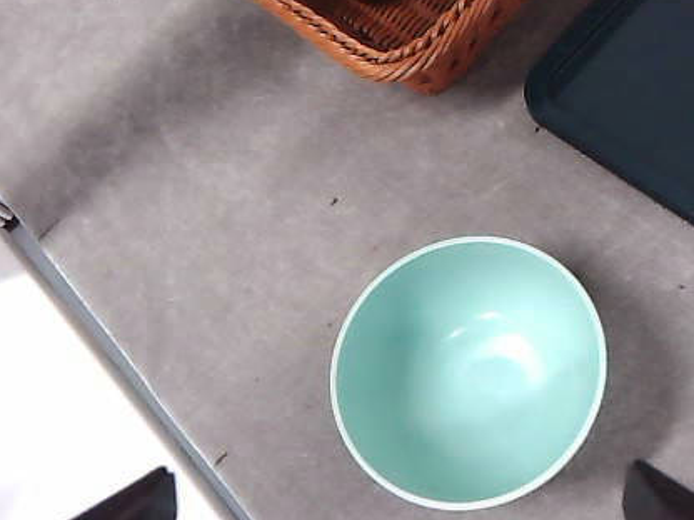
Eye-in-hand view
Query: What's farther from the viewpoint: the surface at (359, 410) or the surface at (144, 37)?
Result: The surface at (144, 37).
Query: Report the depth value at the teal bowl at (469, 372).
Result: 0.365 m.
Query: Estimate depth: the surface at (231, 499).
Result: 0.402 m.
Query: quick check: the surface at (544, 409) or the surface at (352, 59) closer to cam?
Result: The surface at (544, 409).
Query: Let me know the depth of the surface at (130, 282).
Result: 0.480 m.
